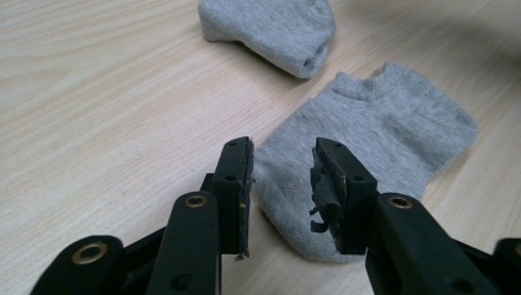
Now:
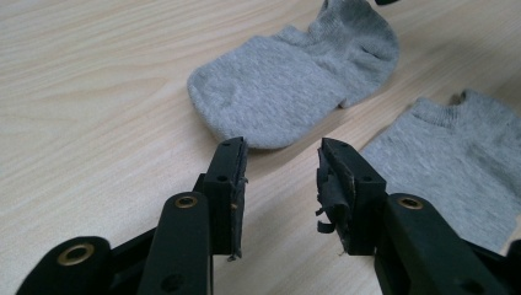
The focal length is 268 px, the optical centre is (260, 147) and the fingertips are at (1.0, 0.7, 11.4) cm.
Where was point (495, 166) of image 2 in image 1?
[407, 135]
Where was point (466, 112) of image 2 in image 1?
[382, 84]
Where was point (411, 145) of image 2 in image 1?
[326, 121]
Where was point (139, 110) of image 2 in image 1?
[33, 104]
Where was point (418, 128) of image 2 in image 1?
[337, 103]
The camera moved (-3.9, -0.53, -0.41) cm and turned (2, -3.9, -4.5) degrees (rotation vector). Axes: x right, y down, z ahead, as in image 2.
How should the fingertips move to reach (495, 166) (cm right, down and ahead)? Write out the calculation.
In image 1: (407, 135)
Lens distortion: small
With the camera's turn undone = (407, 135) rotated by (-2, 3.9, 4.5) degrees = (432, 157)
Disparity in x = 432 - 495 = -63 px
Pixels from centre = 432 - 260 = 172 px
Depth = (focal length · move right - pixels from centre · move ahead) / disparity = (268 · (-3.9) - 172 · (-0.41)) / (-63) = (-1045.2 - (-70.52)) / (-63) = -974.68 / (-63) = 15.5 cm
Right of the camera ≈ 13.8 cm
Down from the camera ≈ 1.1 cm
From the fingertips = (right, down, depth) - fingertips = (13.8, 1.1, 15.5) - (1.0, 0.7, 11.4) = (12.8, 0.4, 4.1) cm
Would closing now pinch that exact spot? no
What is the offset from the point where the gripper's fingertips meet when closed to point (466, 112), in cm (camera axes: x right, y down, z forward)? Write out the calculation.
In image 1: (382, 84)
Lens distortion: small
With the camera's turn undone = (382, 84) rotated by (-2, 3.9, 4.5) degrees = (408, 103)
Disparity in x = 408 - 466 = -58 px
Pixels from centre = 408 - 260 = 148 px
Depth = (focal length · move right - pixels from centre · move ahead) / disparity = (268 · (-3.9) - 148 · (-0.41)) / (-58) = (-1045.2 - (-60.68)) / (-58) = -984.52 / (-58) = 17.0 cm
Right of the camera ≈ 13.2 cm
Down from the camera ≈ -2.3 cm
From the fingertips = (right, down, depth) - fingertips = (13.2, -2.3, 17.0) - (1.0, 0.7, 11.4) = (12.2, -3.0, 5.6) cm
Would closing now pinch that exact spot? no
